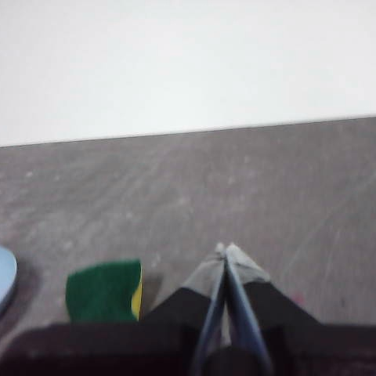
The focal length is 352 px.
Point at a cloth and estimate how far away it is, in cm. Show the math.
Location: (104, 291)
Edges: (65, 293), (142, 290)
Span in the image = sqrt((142 - 65)**2 + (293 - 290)**2) = 77 px
Physical span ~ 6.7 cm
Depth = focal length * physical span / span in the image = 352 * 6.7 / 77 = 30.6 cm
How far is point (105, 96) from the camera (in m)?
0.802
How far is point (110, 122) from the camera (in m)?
0.829
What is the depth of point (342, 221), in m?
0.403
